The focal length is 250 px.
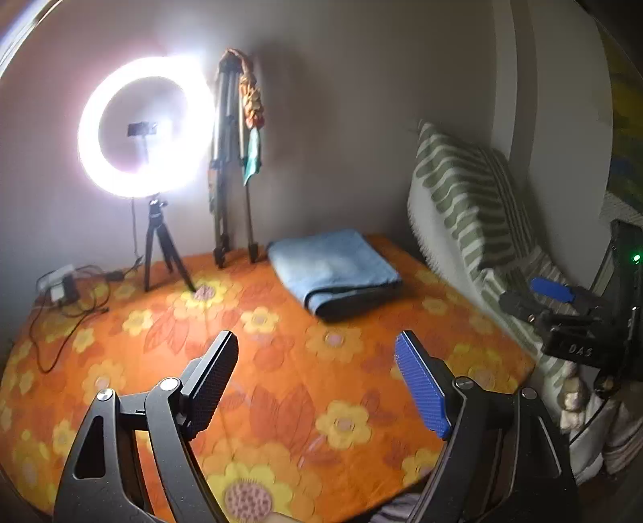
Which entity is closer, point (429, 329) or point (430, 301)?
point (429, 329)

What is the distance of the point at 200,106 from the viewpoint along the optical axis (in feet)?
1.312

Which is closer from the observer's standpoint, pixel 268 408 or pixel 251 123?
pixel 268 408

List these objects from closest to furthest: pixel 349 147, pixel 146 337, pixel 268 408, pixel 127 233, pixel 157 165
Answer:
pixel 268 408
pixel 146 337
pixel 157 165
pixel 127 233
pixel 349 147

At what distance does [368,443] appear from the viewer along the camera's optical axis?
0.251 m

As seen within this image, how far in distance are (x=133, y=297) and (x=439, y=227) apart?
0.806 metres

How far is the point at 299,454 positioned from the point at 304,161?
2.023ft

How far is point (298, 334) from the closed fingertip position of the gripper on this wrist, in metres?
0.299

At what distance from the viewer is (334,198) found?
0.695 metres

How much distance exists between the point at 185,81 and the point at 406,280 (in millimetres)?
693

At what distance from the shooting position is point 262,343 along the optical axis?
38.7cm

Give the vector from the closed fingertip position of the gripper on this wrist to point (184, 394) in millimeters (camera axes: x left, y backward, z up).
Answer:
(45, 64, -9)

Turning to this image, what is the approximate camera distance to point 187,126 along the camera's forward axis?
1.358 ft

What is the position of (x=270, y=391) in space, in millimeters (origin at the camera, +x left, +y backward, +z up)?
(67, -312, -179)

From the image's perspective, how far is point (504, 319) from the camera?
0.498 metres

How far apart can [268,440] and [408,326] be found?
32.6 centimetres

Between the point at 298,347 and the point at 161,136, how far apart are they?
50.1 centimetres

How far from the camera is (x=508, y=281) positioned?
60.4 centimetres

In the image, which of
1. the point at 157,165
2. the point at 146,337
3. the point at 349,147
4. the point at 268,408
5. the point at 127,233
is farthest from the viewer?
the point at 349,147

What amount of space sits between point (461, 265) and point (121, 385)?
0.805m

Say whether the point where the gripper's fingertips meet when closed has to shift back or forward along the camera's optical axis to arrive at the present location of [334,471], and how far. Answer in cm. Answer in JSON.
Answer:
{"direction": "forward", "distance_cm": 8.4}

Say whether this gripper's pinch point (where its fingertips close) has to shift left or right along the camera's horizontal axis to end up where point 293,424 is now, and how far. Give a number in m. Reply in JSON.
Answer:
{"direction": "left", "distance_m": 0.031}

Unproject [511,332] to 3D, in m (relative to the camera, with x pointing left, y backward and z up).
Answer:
(-0.496, -0.477, -0.177)

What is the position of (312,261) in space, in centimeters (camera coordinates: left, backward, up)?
(1.3, -56.0, 0.4)

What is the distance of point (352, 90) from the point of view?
0.540m

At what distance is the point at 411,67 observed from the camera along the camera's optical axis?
545 millimetres

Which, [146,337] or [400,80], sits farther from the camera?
[400,80]
